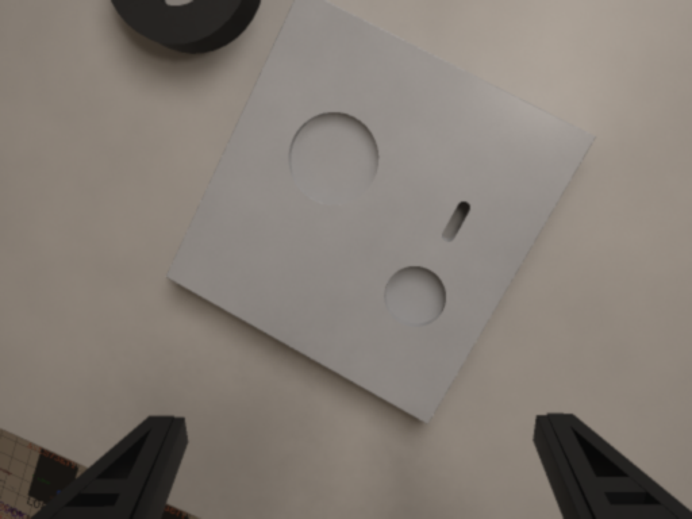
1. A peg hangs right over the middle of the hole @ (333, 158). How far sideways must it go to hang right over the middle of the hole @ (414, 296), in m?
0.064 m.
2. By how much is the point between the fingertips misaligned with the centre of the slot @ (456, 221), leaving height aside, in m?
0.033 m.
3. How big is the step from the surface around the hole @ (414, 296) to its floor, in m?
0.006 m.
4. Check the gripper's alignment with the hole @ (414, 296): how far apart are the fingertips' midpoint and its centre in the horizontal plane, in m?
0.003 m.
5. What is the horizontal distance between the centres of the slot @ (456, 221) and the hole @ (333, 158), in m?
0.055 m.
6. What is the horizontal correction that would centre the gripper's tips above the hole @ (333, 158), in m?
0.061 m.
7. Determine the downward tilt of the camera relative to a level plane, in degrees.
78°.
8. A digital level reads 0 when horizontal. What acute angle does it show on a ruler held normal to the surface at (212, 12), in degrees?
90°.
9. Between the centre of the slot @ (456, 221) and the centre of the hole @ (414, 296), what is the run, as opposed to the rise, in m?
0.034 m.
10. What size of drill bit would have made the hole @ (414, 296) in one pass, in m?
0.025 m.
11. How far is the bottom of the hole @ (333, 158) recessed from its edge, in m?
0.004 m.
